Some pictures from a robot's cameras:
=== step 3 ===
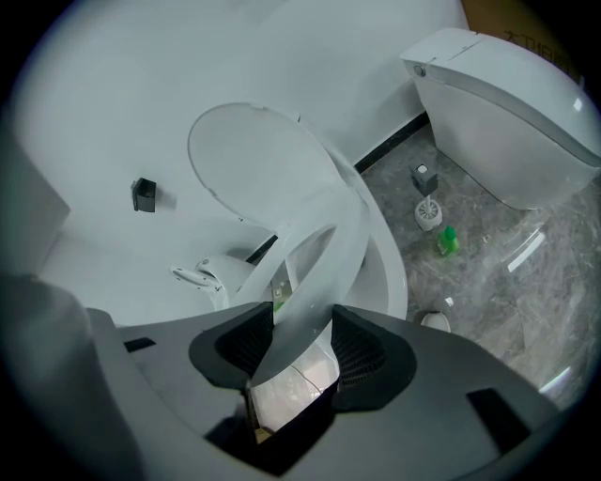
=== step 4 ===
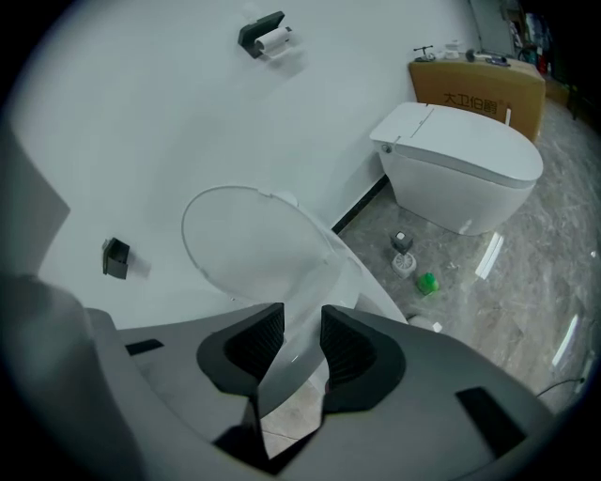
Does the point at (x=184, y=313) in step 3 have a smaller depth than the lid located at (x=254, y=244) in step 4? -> no
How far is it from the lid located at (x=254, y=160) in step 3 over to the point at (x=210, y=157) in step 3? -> 12.2 cm
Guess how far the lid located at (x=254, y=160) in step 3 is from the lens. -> 34.2 cm
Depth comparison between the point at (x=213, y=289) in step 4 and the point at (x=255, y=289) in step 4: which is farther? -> the point at (x=213, y=289) in step 4
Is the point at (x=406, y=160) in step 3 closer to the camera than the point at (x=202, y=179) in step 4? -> no
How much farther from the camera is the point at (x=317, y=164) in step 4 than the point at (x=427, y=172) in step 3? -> 37.5 cm
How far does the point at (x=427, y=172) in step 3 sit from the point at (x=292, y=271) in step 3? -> 48.2 cm
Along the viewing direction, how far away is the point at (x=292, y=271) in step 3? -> 47.1 cm
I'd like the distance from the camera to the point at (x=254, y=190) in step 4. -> 30.8 cm
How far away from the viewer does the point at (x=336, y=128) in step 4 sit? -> 55.7 cm
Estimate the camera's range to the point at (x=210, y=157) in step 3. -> 31.9 cm
